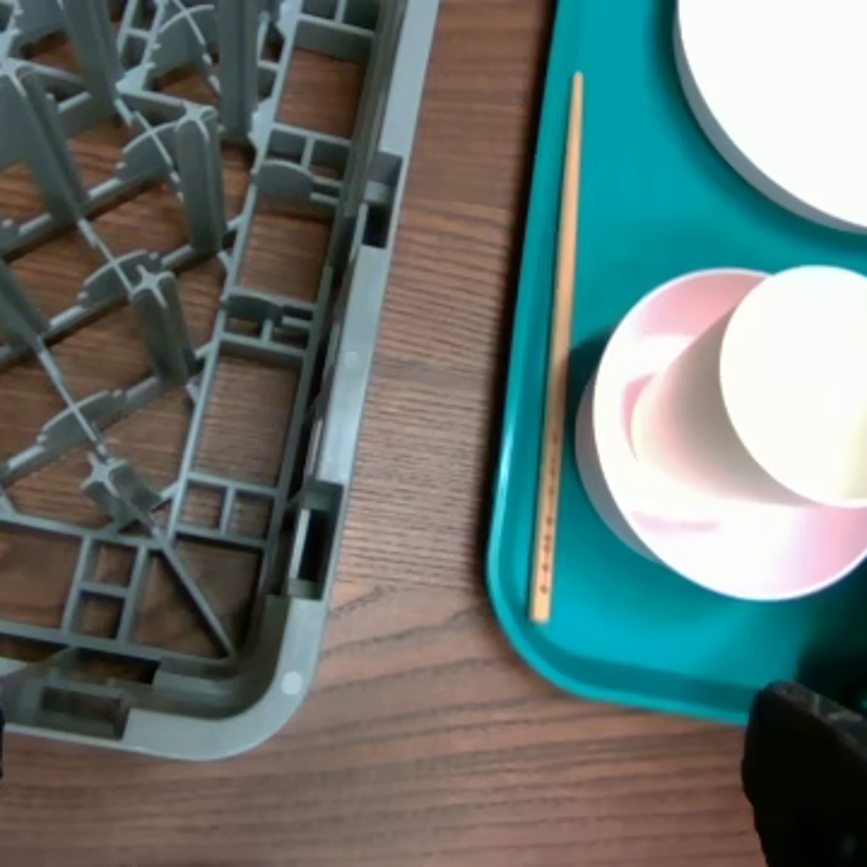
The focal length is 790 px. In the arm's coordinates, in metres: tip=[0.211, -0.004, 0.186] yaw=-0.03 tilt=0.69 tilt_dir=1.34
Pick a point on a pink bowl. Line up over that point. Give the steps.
Pink bowl: pixel (767, 552)
Where the gripper would land: (305, 662)
Gap right in the picture: about 0.169 m
Gap up in the picture: about 0.034 m
Picture right, in the arm's axes = (cos(yaw), sin(yaw)) = (cos(-0.03), sin(-0.03)) = (1.000, -0.030)
Picture up, in the arm's axes = (-sin(yaw), cos(yaw)) = (0.030, 1.000)
Move = gap right * picture right + gap up * picture up = 0.169 * (1.000, -0.030) + 0.034 * (0.030, 1.000) = (0.170, 0.029) m
Goal = tip + move = (0.211, -0.004) + (0.170, 0.029) = (0.381, 0.025) m
Length of the move = sqrt(0.170^2 + 0.029^2) = 0.172 m
Lined up to begin with (within 0.02 m)? 0.172 >= 0.02, so no
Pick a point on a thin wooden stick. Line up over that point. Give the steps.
Thin wooden stick: pixel (547, 514)
Where the gripper would land: (305, 662)
Gap right in the picture: about 0.101 m
Gap up in the picture: about 0.050 m
Picture right, in the arm's axes = (cos(yaw), sin(yaw)) = (cos(-0.03), sin(-0.03)) = (1.000, -0.030)
Picture up, in the arm's axes = (-sin(yaw), cos(yaw)) = (0.030, 1.000)
Move = gap right * picture right + gap up * picture up = 0.101 * (1.000, -0.030) + 0.050 * (0.030, 1.000) = (0.103, 0.047) m
Goal = tip + move = (0.211, -0.004) + (0.103, 0.047) = (0.314, 0.043) m
Length of the move = sqrt(0.103^2 + 0.047^2) = 0.113 m
Lined up to begin with (within 0.02 m)? 0.113 >= 0.02, so no
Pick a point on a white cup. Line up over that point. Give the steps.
White cup: pixel (793, 413)
Where the gripper would land: (305, 662)
Gap right in the picture: about 0.145 m
Gap up in the picture: about 0.071 m
Picture right, in the arm's axes = (cos(yaw), sin(yaw)) = (cos(-0.03), sin(-0.03)) = (1.000, -0.030)
Picture up, in the arm's axes = (-sin(yaw), cos(yaw)) = (0.030, 1.000)
Move = gap right * picture right + gap up * picture up = 0.145 * (1.000, -0.030) + 0.071 * (0.030, 1.000) = (0.147, 0.067) m
Goal = tip + move = (0.211, -0.004) + (0.147, 0.067) = (0.358, 0.063) m
Length of the move = sqrt(0.147^2 + 0.067^2) = 0.162 m
Lined up to begin with (within 0.02 m)? 0.162 >= 0.02, so no
